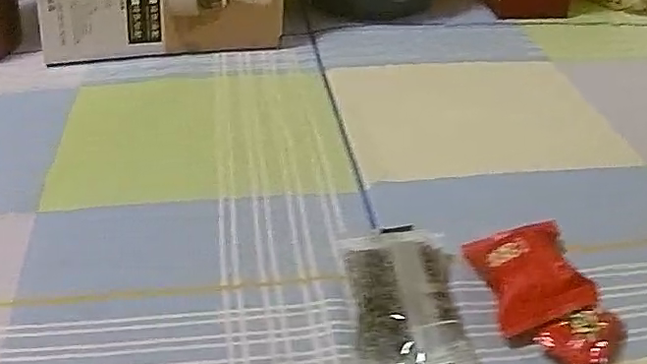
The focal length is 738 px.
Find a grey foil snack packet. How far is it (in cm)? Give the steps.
Pixel: (406, 315)
Endpoints: (352, 318), (456, 307)
Size in pixels = sqrt((456 - 352)**2 + (318 - 307)**2) = 105 px
Actual size ~ 4.3 cm
Distance = focal length * actual size / size in pixels = 738 * 4.3 / 105 = 30.2 cm
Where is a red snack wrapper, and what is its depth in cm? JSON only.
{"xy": [531, 278], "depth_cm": 31.2}
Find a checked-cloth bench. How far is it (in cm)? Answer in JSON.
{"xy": [174, 160], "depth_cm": 41.1}
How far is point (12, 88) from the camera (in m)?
0.47
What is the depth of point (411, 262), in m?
0.32
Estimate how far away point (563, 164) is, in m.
0.43
